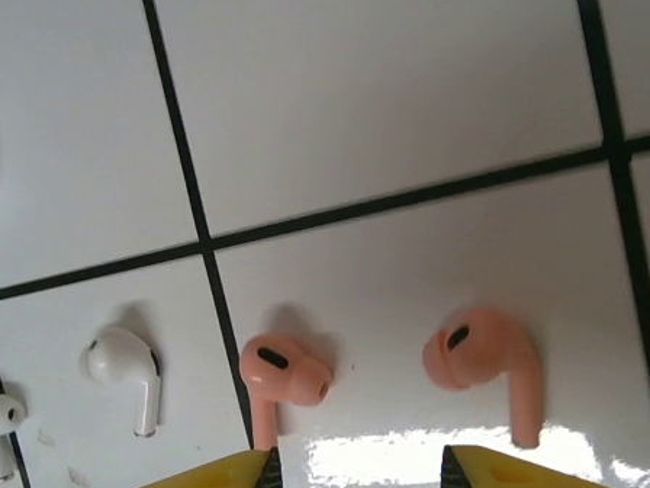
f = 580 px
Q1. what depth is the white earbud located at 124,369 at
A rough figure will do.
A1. 16 cm.

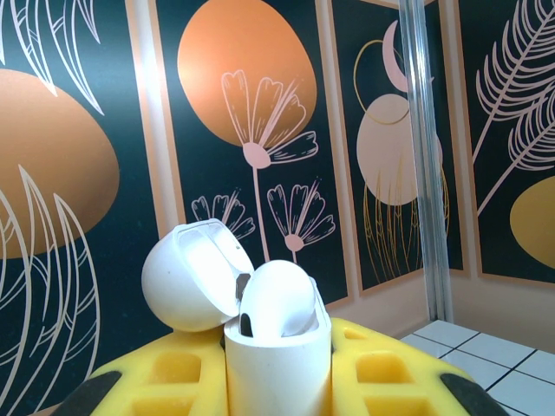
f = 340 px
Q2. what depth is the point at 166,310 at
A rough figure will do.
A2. 7 cm.

